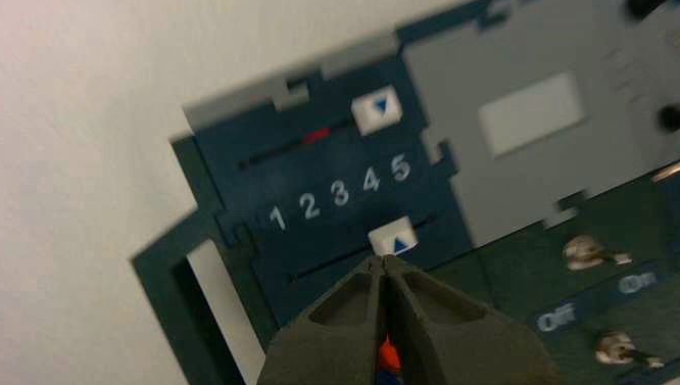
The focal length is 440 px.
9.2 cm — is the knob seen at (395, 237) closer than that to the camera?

nope

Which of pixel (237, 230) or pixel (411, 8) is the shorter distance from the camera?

pixel (237, 230)

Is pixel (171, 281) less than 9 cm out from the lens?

nope

